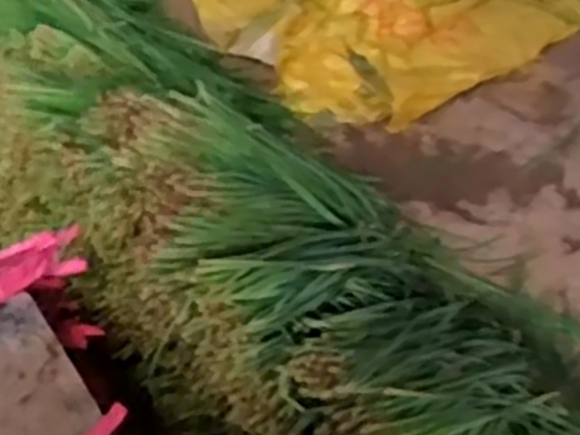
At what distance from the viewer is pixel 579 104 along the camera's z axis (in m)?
1.626

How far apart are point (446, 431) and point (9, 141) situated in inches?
18.46

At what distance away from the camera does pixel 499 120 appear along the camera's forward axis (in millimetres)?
1544

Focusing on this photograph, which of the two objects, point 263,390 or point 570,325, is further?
point 570,325

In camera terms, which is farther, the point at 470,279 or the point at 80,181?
the point at 470,279

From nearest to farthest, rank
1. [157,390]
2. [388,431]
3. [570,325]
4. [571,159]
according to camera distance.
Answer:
[388,431], [157,390], [570,325], [571,159]

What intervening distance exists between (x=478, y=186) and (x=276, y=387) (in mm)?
756

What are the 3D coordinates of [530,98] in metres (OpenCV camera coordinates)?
(0.375, -0.190, 1.604)

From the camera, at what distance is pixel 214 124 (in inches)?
33.54

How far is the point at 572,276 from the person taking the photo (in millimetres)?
1314

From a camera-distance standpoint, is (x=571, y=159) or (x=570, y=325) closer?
(x=570, y=325)

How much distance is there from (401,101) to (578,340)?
0.469m

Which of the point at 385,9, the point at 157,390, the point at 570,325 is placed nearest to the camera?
the point at 157,390

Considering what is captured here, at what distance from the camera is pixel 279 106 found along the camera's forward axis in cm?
151.8

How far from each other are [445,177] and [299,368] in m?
0.726

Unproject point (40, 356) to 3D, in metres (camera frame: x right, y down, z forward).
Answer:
(-0.190, 0.106, 0.728)

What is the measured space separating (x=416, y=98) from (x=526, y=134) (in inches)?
6.67

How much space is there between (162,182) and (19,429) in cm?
23.8

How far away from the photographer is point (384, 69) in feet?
4.965

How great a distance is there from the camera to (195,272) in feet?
2.519

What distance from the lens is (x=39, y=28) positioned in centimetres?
112.9

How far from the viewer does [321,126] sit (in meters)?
1.542

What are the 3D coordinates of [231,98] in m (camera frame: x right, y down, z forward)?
(-0.078, -0.157, 1.282)
